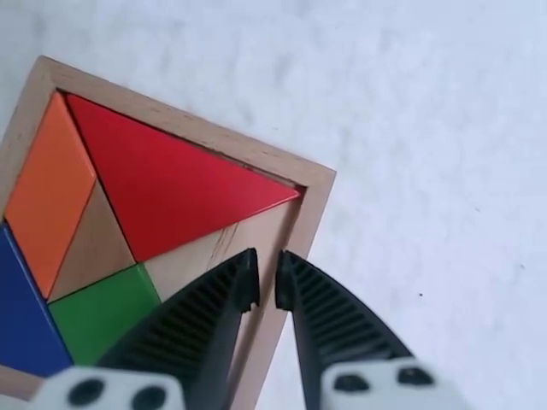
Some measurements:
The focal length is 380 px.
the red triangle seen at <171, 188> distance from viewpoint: 15.6 centimeters
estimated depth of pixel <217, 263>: 16.2 centimeters
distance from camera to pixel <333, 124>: 16.9 centimeters
